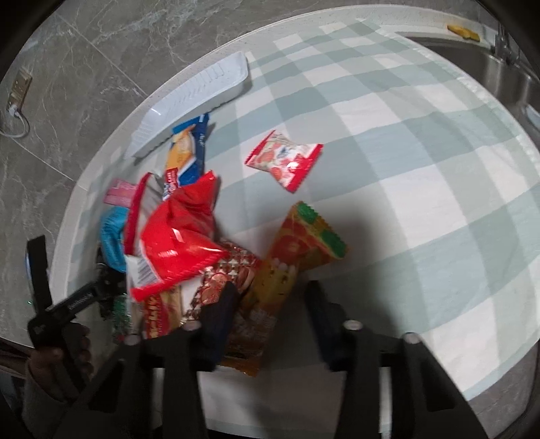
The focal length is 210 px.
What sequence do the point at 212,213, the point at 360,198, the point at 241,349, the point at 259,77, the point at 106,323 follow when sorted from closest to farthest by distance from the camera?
the point at 241,349 → the point at 360,198 → the point at 212,213 → the point at 106,323 → the point at 259,77

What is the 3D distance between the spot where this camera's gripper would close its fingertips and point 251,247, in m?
0.04

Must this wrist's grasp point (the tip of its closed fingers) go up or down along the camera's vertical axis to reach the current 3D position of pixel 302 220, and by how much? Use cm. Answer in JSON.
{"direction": "up", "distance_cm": 4.3}

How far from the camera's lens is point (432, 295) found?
0.09 m

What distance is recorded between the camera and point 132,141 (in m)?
0.33

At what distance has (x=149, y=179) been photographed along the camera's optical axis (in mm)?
214

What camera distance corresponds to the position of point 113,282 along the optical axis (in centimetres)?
19.2

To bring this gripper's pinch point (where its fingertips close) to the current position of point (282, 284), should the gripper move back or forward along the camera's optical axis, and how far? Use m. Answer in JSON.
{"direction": "back", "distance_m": 0.020}

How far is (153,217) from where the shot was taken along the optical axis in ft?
0.53

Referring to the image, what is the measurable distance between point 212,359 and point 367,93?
0.855 feet

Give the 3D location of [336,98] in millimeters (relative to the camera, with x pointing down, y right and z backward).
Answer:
(-145, 72, -183)

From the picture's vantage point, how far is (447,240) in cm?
9.9

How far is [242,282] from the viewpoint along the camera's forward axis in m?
0.13

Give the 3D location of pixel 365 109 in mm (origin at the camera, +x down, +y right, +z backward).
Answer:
(-120, 94, -163)

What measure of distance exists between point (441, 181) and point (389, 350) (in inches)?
5.01

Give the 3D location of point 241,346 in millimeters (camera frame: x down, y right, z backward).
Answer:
(67, -17, -106)

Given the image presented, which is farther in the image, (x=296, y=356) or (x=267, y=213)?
(x=267, y=213)

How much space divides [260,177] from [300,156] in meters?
0.04

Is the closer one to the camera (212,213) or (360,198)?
(360,198)

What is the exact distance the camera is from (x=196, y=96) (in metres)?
0.34

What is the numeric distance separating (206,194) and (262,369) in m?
0.15

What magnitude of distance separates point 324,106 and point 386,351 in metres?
0.22

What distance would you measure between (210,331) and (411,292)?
0.11 metres

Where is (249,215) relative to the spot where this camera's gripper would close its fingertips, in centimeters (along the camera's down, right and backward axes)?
(-4.9, -1.9, -4.1)

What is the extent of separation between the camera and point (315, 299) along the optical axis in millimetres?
96

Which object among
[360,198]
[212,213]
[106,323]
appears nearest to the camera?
[360,198]

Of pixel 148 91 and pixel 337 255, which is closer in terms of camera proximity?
pixel 337 255
